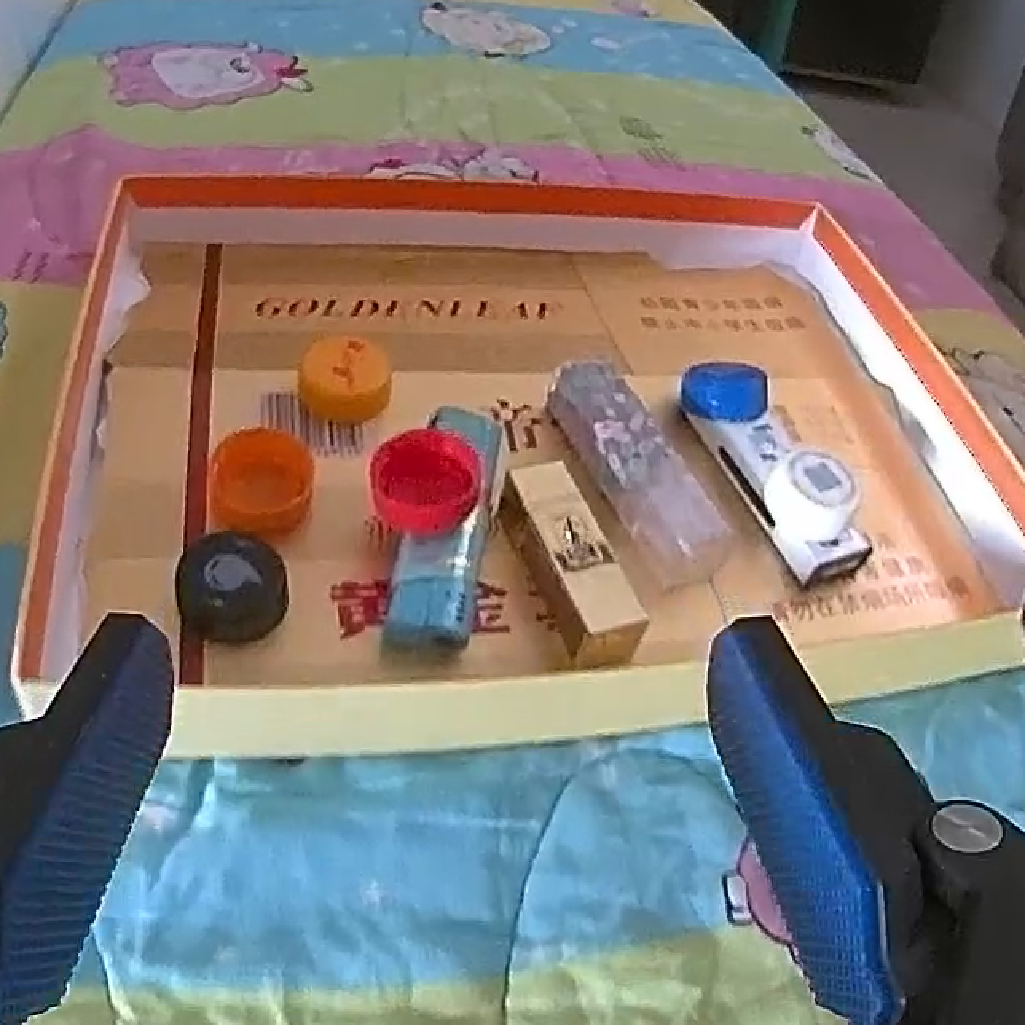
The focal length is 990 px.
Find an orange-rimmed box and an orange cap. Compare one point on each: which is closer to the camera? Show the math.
Orange-rimmed box: at (212, 278), depth ≈ 37.2 cm
Orange cap: at (257, 472), depth ≈ 28.0 cm
Compare the depths: 28.0 < 37.2
Closer to the camera: orange cap
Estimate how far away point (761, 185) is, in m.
0.503
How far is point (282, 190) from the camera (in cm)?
37.7
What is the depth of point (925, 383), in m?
0.341
